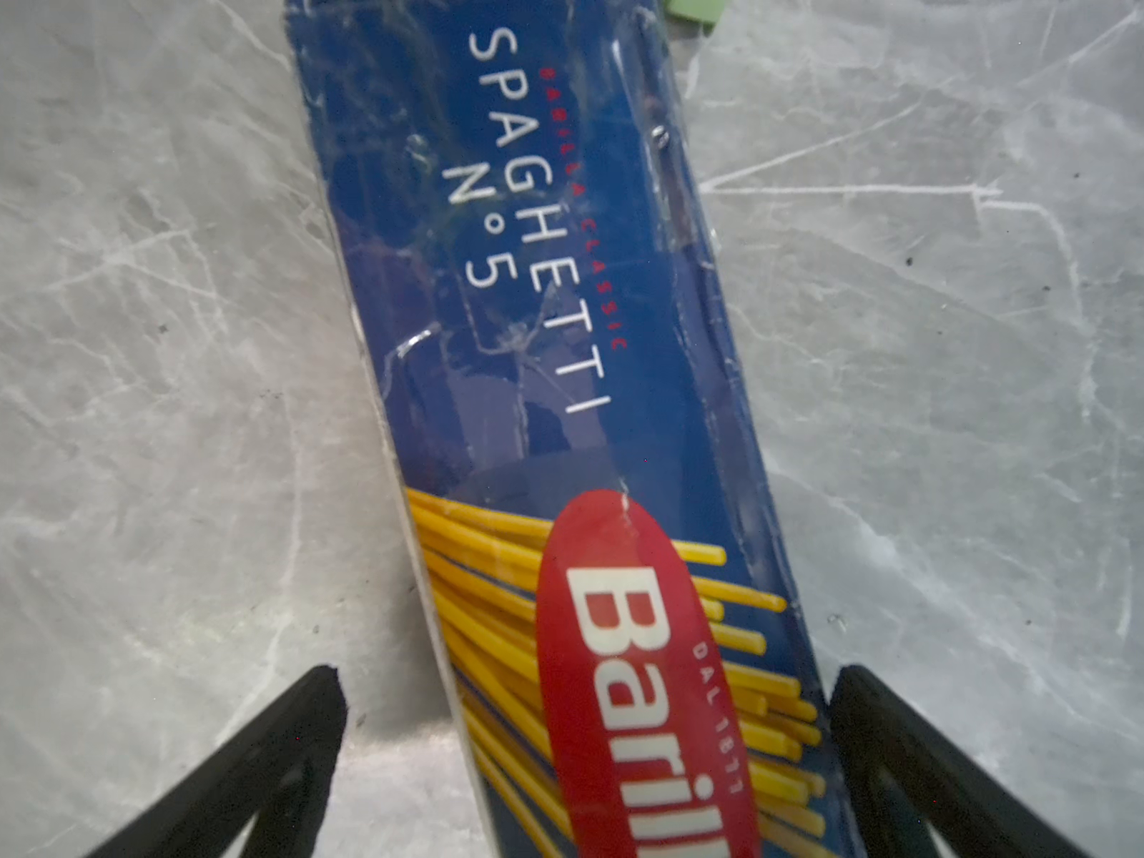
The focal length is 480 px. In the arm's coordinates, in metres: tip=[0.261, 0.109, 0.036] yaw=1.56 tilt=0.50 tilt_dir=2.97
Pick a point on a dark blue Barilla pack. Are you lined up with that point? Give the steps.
Dark blue Barilla pack: pixel (555, 297)
Going straight down, the gripper lands at: (587, 689)
Offset right in the picture ≈ -0.007 m
Offset up in the picture ≈ 0.069 m
Picture right, in the arm's axes = (cos(yaw), sin(yaw)) = (cos(1.56), sin(1.56)) = (0.011, 1.000)
Picture up, in the arm's axes = (-sin(yaw), cos(yaw)) = (-1.000, 0.011)
Move = offset right × picture right + offset up × picture up = -0.007 × (0.011, 1.000) + 0.069 × (-1.000, 0.011) = (-0.069, -0.006) m
Target = tip + move = (0.261, 0.109) + (-0.069, -0.006) = (0.192, 0.103) m
Length of the move = √((-0.069)² + (-0.006)²) = 0.069 m
Lined up (within 0.02 m)? 0.069 ≥ 0.02, so no
